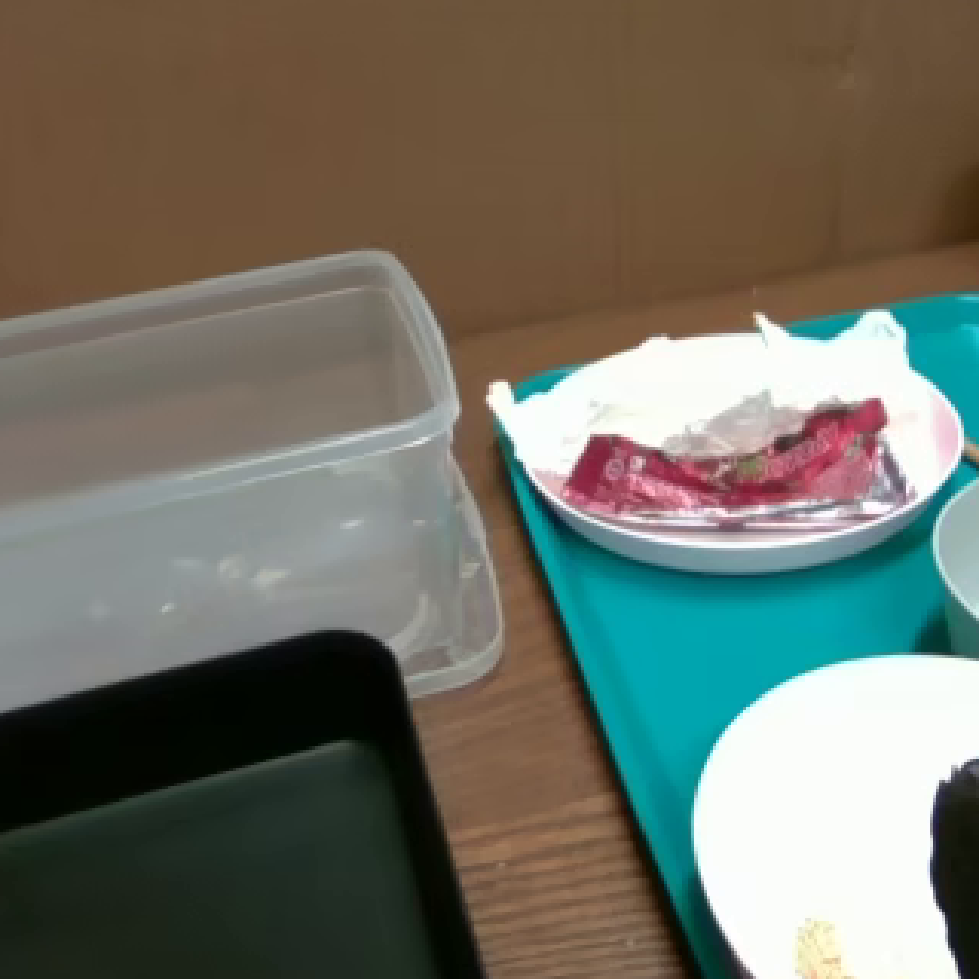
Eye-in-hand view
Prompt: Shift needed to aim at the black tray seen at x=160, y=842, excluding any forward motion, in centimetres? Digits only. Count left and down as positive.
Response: 9.5, 17.5

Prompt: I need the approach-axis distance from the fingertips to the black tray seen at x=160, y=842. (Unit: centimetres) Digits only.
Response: 15.3

